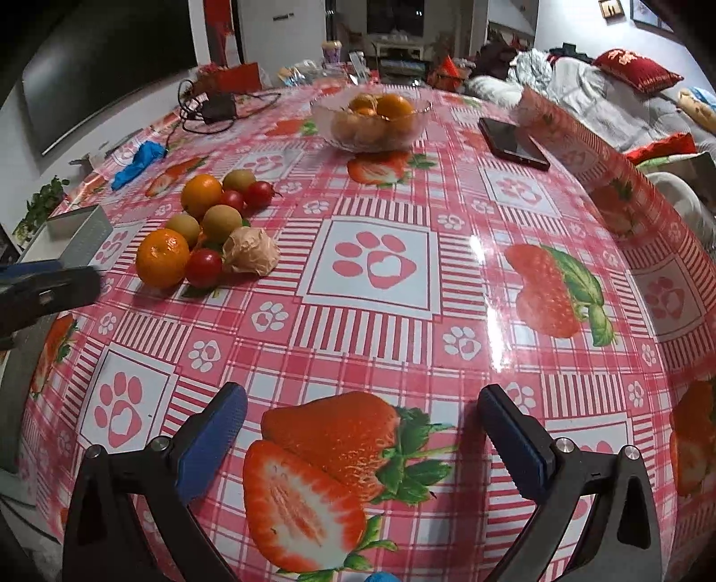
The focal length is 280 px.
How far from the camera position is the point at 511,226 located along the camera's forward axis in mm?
182

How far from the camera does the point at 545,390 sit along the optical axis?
0.365 ft

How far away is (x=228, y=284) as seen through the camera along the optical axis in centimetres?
14.9

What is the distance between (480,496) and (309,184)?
0.236 meters

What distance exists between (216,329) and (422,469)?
0.393 feet

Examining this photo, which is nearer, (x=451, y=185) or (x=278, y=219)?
(x=278, y=219)

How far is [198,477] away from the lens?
0.062m

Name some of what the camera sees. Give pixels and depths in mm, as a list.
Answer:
- glossy red-and-white checked plastic tablecloth [486,251]: 164 mm

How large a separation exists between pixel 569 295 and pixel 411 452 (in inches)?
5.57

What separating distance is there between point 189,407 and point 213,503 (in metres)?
0.047

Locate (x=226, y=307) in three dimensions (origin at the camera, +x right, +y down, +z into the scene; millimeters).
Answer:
(-74, 1, 140)

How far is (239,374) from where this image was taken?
4.64 inches

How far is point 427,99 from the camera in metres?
0.413

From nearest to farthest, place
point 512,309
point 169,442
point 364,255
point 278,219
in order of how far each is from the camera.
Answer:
point 169,442 → point 512,309 → point 364,255 → point 278,219

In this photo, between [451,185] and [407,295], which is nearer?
[407,295]

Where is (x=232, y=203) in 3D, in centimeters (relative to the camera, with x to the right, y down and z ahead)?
(-9.2, -7.4, 17.3)

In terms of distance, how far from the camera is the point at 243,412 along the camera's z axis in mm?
103

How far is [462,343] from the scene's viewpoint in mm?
128
